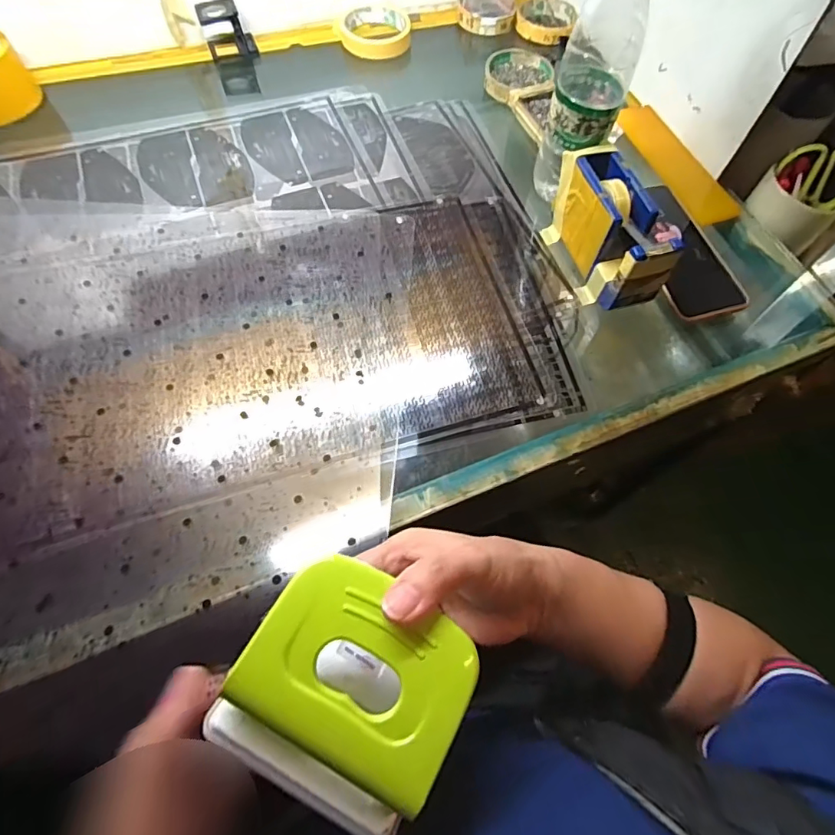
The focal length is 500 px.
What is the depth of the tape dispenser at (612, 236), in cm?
44.7
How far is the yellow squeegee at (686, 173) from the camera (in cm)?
57.8
